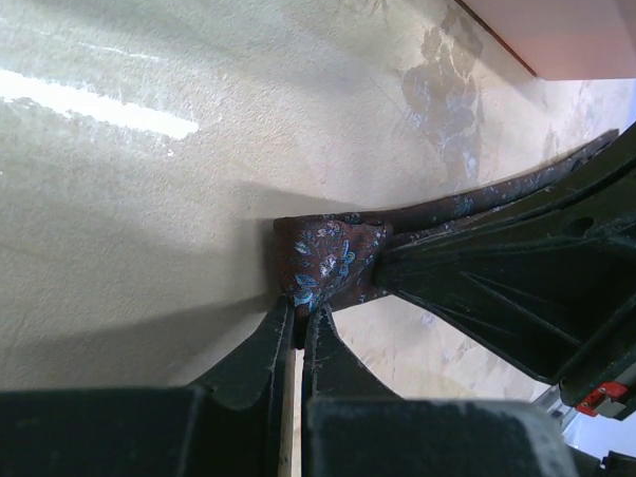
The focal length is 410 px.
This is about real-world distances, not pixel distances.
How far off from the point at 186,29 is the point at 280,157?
51 millimetres

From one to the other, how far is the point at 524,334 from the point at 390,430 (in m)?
0.15

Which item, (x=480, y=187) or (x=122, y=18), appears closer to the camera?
(x=122, y=18)

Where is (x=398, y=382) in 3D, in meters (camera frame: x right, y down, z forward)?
(0.048, 0.086, 0.242)

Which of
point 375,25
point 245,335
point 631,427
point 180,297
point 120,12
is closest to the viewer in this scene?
point 120,12

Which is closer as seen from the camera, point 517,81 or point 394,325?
point 394,325

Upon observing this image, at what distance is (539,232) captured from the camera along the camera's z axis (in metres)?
0.14

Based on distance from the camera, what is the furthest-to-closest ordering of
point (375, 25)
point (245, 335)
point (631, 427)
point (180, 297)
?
point (631, 427)
point (375, 25)
point (245, 335)
point (180, 297)

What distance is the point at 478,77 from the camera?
25.3 centimetres

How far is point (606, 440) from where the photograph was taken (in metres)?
0.68

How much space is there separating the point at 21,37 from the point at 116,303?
0.227ft

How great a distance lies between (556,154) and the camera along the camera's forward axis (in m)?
0.39

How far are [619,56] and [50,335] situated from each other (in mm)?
324

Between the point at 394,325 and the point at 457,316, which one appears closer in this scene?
the point at 457,316

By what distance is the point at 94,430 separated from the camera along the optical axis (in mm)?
32

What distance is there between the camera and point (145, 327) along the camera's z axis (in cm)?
12.6

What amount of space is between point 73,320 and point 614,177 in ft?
0.56

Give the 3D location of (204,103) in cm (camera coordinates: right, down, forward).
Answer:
(-3.5, -4.2, 12.8)

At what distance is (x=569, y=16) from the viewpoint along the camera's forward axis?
0.21 meters

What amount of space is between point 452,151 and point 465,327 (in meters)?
0.12

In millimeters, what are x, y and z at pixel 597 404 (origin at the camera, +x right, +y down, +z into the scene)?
(98, 58, 140)

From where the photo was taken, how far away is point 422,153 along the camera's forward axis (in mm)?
221

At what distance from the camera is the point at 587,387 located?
13.9 centimetres
